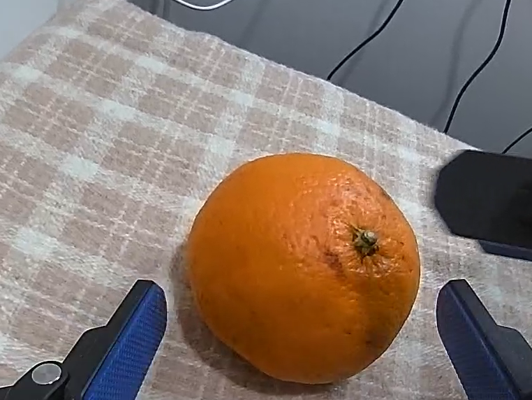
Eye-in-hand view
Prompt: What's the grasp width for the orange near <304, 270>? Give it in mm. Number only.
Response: 67

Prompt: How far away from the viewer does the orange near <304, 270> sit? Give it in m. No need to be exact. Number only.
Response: 0.10

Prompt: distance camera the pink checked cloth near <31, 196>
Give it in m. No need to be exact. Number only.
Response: 0.13

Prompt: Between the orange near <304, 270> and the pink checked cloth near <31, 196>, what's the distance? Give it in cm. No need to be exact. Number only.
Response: 10

